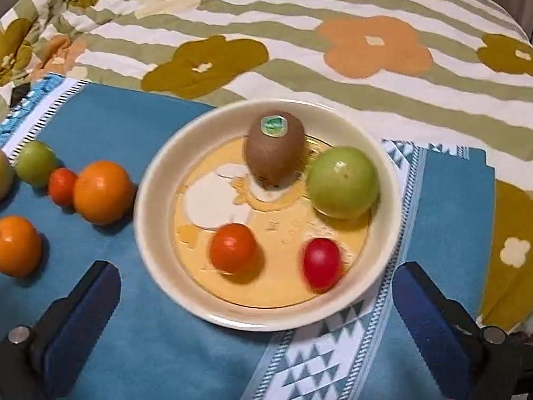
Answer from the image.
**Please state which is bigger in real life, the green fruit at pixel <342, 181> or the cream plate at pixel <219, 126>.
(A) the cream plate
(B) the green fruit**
(A) the cream plate

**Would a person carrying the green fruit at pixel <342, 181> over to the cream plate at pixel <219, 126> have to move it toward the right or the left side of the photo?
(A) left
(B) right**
(A) left

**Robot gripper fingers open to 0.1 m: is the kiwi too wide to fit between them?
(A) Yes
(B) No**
(B) No

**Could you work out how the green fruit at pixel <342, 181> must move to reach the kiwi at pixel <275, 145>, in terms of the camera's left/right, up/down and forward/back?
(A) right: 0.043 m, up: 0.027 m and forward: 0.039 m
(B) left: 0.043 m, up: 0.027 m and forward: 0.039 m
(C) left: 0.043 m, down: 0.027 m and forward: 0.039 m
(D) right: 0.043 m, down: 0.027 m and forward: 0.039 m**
(B) left: 0.043 m, up: 0.027 m and forward: 0.039 m

